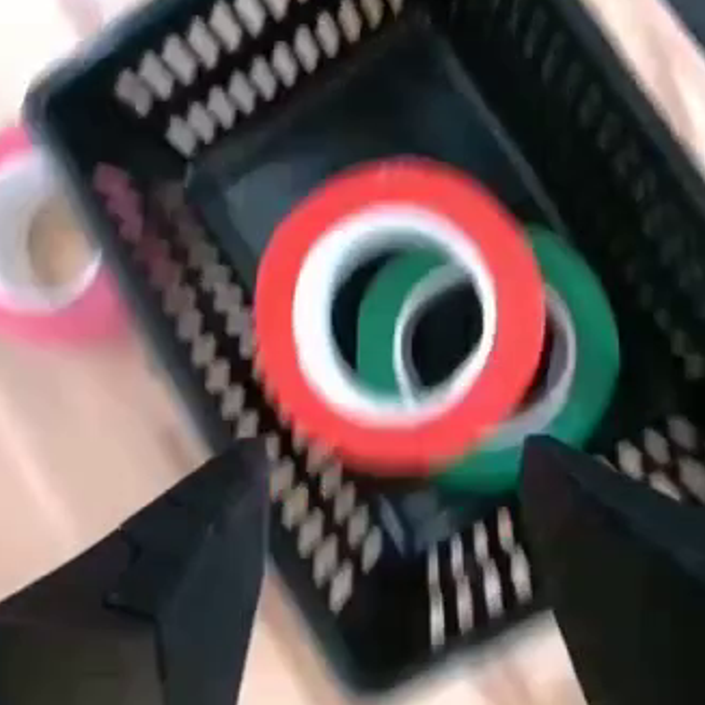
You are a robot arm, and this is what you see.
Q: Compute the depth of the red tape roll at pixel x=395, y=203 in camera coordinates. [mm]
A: 147 mm.
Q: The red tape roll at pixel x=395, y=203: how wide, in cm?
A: 6 cm.
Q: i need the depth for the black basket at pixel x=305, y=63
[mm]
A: 188 mm.
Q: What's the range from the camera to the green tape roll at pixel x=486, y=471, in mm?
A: 164 mm.
